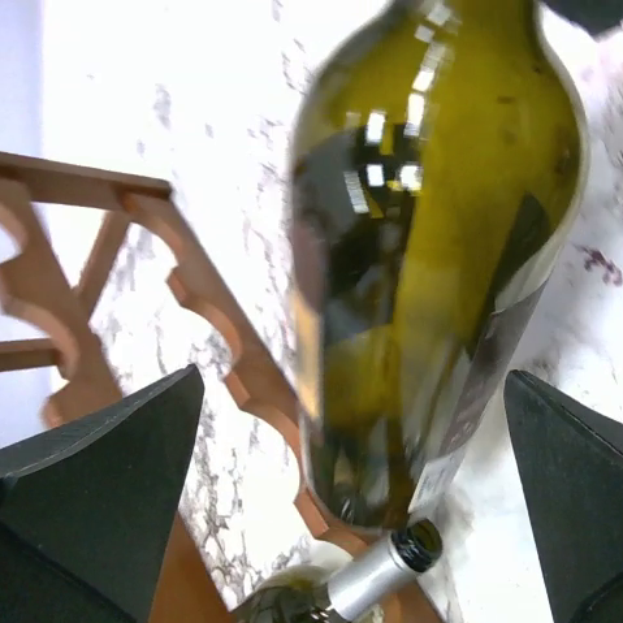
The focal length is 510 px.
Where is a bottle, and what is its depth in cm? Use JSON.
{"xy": [440, 159], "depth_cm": 10.6}
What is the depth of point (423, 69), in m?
0.104
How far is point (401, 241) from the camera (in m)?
0.113
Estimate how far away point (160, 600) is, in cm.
21.8
